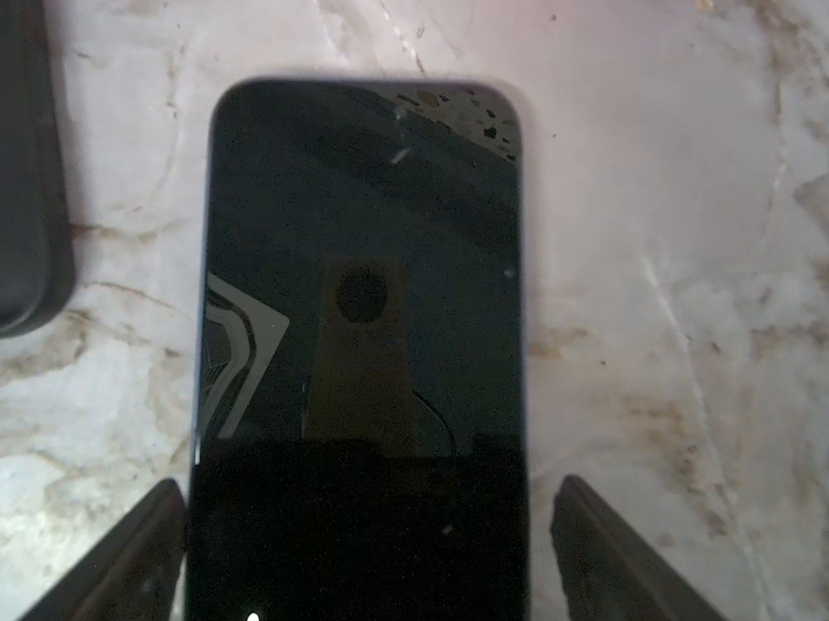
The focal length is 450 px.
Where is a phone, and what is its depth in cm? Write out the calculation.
Location: (360, 489)
Edges: (198, 364), (522, 367)
Size in the image = sqrt((522 - 198)^2 + (367 - 364)^2) = 324 px
Real size ≈ 7.0 cm
Depth = focal length * real size / size in the image = 450 * 7.0 / 324 = 9.7 cm
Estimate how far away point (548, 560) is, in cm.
10.2
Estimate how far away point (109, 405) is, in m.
0.103
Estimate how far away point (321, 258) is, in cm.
10.0
